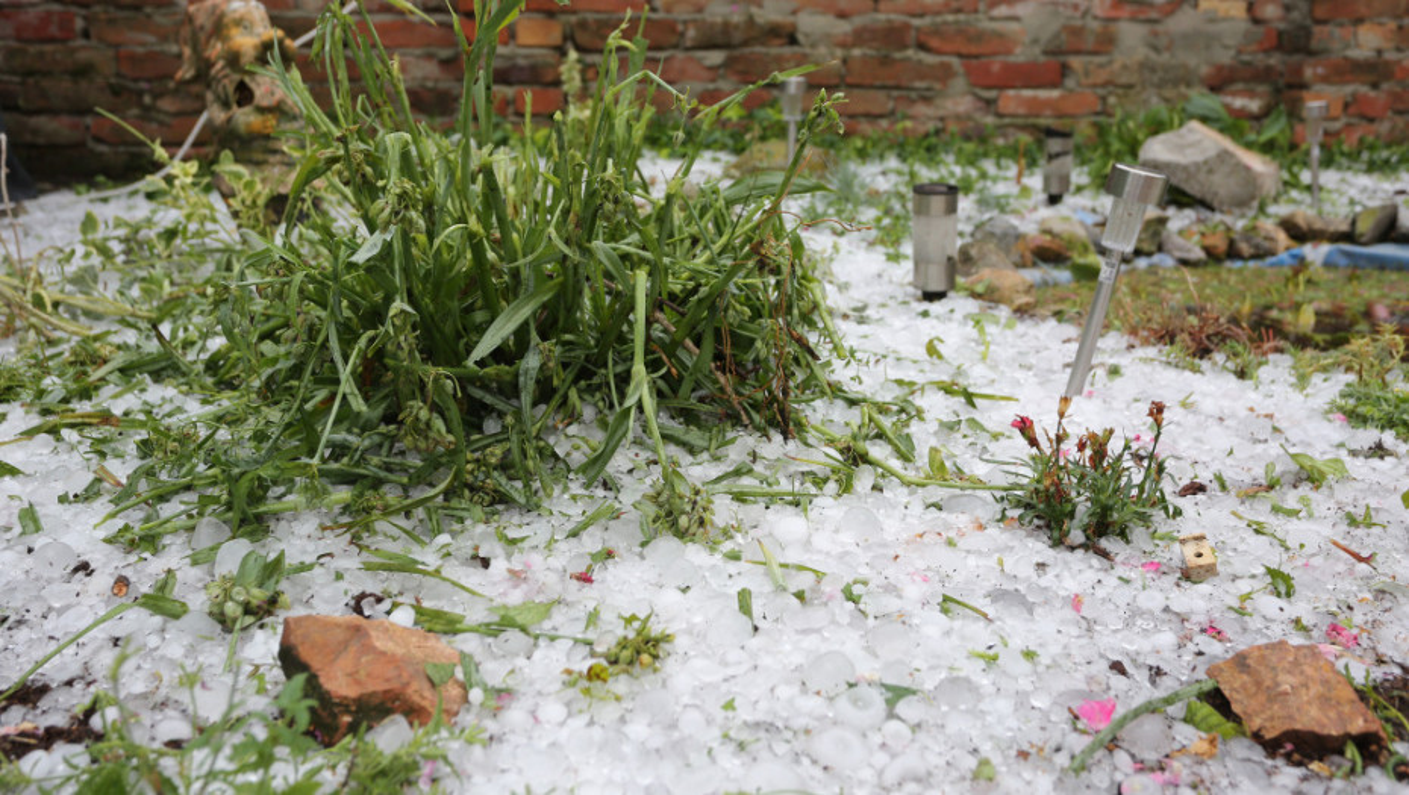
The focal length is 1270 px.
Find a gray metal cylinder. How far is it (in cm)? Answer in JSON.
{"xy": [935, 238], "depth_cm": 148.9}
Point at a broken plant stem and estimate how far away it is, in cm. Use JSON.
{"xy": [1137, 713], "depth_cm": 79.7}
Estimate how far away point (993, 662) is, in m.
0.851
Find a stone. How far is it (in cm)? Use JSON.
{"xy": [367, 671], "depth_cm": 78.9}
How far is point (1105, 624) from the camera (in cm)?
89.1
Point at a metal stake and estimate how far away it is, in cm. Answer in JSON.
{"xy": [1114, 249], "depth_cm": 115.3}
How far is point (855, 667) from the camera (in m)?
0.844
